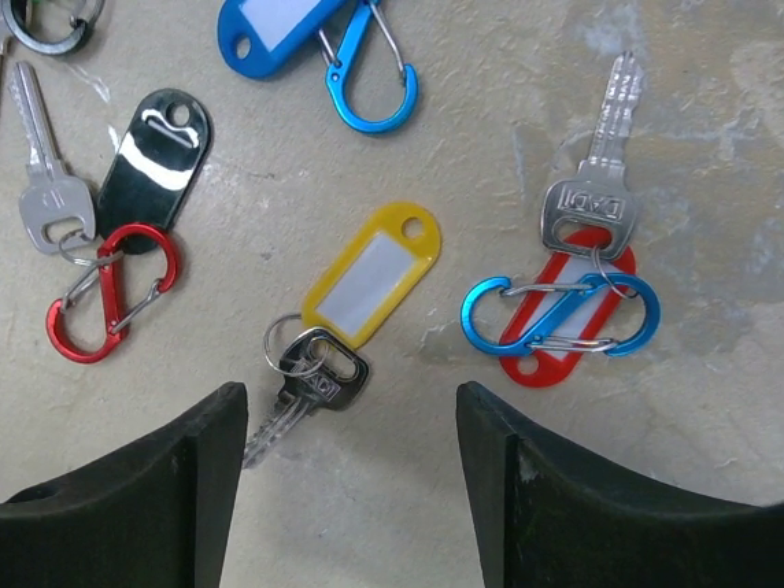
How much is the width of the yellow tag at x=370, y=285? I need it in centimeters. About 2.2 centimeters.
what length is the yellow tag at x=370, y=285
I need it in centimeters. Maybe 4.4 centimeters.
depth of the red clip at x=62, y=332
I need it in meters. Somewhere near 0.166 meters.
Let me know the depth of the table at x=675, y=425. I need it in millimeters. Roughly 158 millimeters from the viewpoint.
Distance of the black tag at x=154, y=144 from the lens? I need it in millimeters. Depth: 151 millimeters.
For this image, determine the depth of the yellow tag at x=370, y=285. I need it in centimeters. Roughly 15.4 centimeters from the viewpoint.
